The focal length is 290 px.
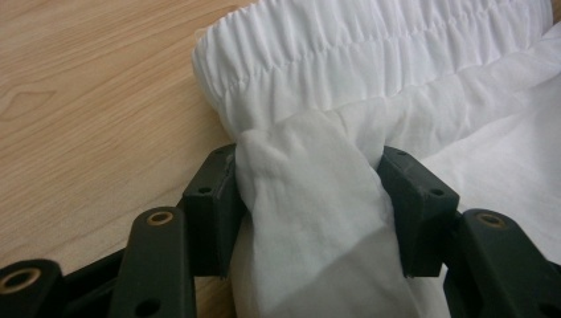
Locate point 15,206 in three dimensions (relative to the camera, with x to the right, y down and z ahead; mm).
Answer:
(-94, 17, 101)

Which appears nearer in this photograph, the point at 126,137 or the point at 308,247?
the point at 308,247

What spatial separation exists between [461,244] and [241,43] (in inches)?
3.20

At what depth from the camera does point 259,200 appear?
0.077 m

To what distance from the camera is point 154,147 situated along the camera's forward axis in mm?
114

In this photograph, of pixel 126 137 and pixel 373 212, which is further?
pixel 126 137

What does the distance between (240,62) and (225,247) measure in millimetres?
57

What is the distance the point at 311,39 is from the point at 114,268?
0.280ft

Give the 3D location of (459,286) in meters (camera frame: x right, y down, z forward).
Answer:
(0.039, 0.028, 0.062)

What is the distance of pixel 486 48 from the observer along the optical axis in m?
0.125

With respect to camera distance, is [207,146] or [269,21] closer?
[269,21]

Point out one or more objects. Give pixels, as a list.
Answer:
- gathered elastic band (369, 45)

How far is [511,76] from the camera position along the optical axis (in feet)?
0.399

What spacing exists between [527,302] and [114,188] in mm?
119

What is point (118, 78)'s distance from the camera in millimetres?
126

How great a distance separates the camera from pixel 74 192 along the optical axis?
105 millimetres

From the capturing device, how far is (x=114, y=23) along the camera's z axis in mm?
138

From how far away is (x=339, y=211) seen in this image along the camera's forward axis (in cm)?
7.4
